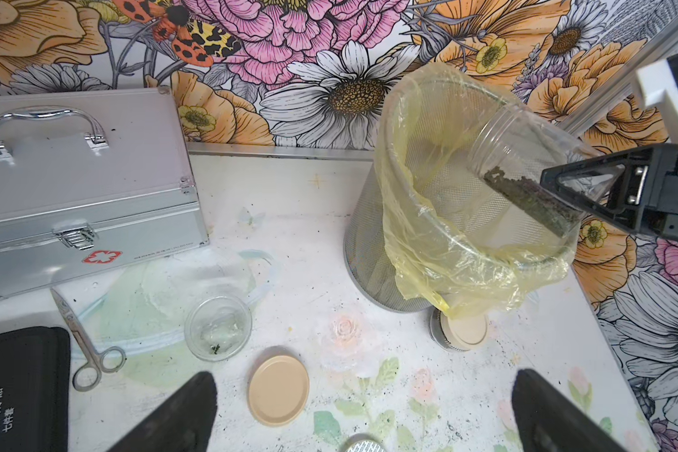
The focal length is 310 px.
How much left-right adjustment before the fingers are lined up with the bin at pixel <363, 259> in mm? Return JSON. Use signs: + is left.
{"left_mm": 9}
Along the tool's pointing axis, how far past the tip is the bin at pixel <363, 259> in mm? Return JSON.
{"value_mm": 335}
